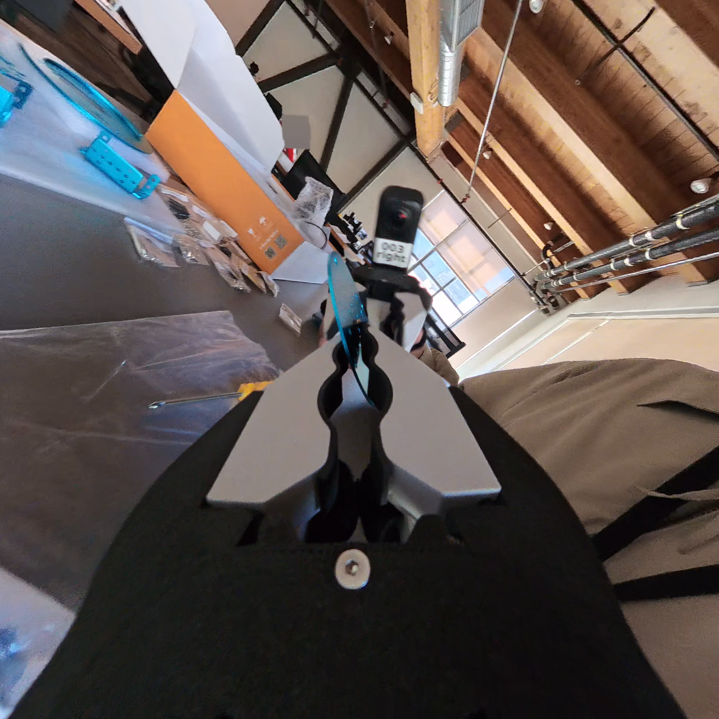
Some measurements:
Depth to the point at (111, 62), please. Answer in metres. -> The point at (111, 62) sits about 3.121m away.
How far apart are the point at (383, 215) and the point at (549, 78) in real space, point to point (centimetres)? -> My estimate is 425.8cm.
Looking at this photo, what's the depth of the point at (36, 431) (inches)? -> Approximately 5.1in.
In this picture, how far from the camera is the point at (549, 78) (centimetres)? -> Looks like 302.4cm.
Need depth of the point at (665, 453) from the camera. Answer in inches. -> Looks like 9.5in.
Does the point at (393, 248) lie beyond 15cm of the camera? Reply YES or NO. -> YES
